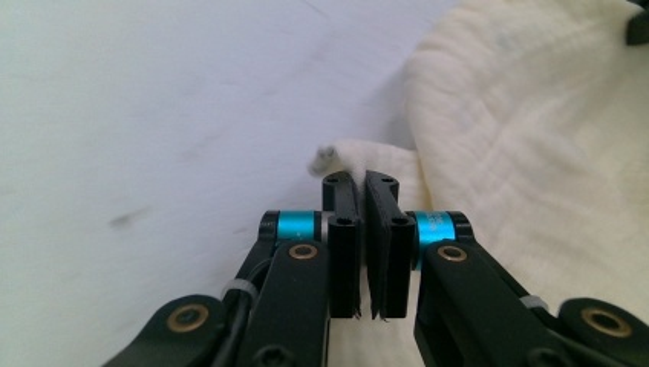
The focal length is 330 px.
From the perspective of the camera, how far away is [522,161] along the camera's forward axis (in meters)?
0.148

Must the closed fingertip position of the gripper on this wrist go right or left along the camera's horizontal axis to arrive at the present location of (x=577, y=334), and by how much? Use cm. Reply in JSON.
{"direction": "right", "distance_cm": 3.0}

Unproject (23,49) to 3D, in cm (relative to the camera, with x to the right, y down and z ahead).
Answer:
(-16.9, -7.5, 18.6)

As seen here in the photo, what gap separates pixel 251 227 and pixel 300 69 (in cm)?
9.6

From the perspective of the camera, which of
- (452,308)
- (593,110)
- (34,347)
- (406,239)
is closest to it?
(452,308)

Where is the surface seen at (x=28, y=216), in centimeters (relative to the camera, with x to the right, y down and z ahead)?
(-12.9, 1.4, 14.3)

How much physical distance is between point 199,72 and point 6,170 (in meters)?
0.100

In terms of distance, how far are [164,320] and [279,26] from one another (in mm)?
189

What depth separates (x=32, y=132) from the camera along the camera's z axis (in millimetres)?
162

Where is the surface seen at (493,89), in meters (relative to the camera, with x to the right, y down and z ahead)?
(0.081, -0.045, 0.159)

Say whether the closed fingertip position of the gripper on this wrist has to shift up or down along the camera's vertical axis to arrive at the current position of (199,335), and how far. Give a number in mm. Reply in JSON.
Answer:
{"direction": "down", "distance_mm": 17}

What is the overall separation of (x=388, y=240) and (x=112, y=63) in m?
0.188

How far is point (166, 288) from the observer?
13.3cm

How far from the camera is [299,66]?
0.189 m

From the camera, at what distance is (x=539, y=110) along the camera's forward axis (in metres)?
0.160

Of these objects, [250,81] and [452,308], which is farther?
[250,81]

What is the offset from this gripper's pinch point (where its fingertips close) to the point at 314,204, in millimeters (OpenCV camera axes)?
(-14, 2, 38)

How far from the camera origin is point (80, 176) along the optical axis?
153 millimetres

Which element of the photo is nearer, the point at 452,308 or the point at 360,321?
the point at 452,308

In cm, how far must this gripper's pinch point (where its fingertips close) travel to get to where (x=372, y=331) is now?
5.3

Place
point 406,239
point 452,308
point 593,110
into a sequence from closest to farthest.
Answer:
point 452,308, point 406,239, point 593,110

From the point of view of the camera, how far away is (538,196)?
13.9 cm

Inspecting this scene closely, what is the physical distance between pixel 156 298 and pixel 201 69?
122 mm

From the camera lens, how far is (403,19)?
211 mm

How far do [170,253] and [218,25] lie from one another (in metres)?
0.140

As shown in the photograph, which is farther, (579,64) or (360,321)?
(579,64)

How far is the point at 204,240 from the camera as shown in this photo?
142 mm
